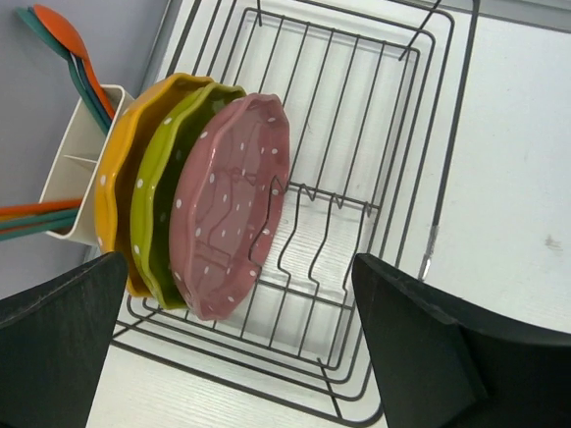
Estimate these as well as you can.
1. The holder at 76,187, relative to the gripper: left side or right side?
left
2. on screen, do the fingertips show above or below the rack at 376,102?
below
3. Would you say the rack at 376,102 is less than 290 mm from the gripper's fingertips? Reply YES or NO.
NO
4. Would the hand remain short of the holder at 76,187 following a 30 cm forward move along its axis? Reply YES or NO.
NO
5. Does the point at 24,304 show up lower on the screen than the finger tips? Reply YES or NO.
YES
